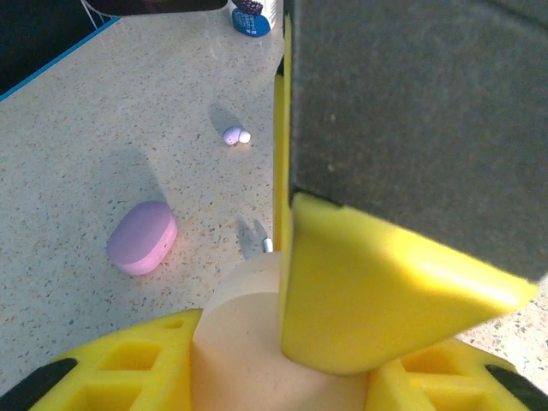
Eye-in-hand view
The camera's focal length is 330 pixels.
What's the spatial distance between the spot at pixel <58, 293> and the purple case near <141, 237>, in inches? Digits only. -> 3.2
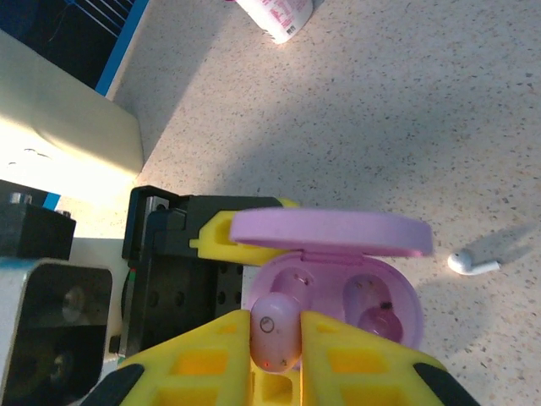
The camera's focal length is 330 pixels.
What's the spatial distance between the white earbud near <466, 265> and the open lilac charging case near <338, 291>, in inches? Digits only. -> 6.9
